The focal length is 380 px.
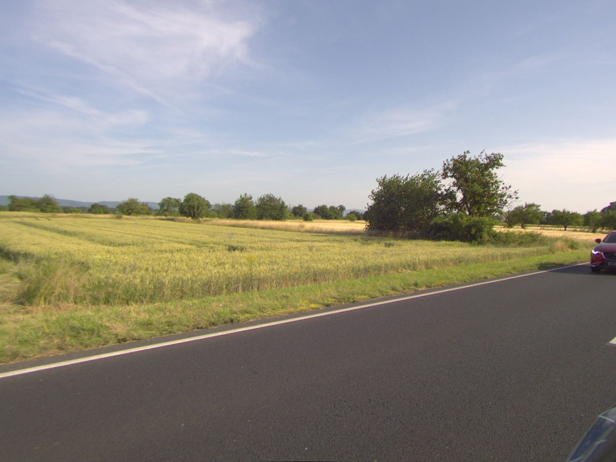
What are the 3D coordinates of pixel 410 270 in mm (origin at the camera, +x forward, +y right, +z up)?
(12894, 3463, -1276)

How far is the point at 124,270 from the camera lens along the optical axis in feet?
35.6

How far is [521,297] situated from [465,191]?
110 feet

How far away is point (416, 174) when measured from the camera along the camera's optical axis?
47.9 meters

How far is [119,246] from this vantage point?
19.2m

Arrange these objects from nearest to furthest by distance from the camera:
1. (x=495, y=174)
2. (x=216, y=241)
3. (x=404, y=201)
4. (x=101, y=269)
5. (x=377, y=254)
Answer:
(x=101, y=269), (x=377, y=254), (x=216, y=241), (x=495, y=174), (x=404, y=201)

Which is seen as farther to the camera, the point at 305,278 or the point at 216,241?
the point at 216,241

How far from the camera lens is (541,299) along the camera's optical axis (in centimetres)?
812

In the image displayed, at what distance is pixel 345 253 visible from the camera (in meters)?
17.7

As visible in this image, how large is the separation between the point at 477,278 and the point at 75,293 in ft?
34.3

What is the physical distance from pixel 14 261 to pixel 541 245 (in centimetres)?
2985

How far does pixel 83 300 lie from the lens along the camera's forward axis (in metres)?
8.23

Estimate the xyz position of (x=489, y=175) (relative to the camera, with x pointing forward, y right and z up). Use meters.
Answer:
(35.74, 16.93, 4.95)

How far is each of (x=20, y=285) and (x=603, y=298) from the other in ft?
46.9

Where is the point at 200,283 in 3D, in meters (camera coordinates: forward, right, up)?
(10.15, -2.86, -1.35)

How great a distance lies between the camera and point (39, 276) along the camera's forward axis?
9234 mm

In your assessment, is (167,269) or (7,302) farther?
(167,269)

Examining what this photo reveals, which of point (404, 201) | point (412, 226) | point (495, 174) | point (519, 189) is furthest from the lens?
point (404, 201)

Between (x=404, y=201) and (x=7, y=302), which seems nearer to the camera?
(x=7, y=302)

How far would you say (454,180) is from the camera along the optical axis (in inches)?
1379

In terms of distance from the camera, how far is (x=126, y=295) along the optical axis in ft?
28.6

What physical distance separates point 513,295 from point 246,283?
6832 mm

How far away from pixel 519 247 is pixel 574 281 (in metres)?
17.9
